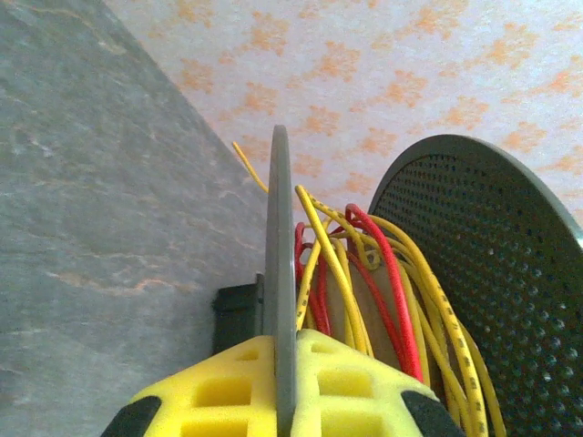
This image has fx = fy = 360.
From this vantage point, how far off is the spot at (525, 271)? Roughly 9.5 cm.
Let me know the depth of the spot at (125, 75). It's roughly 44.0 cm from the lens.
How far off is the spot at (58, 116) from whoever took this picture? Close to 35.7 cm.
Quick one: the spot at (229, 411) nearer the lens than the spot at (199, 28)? yes
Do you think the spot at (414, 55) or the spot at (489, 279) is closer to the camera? The spot at (489, 279), by the look of it.
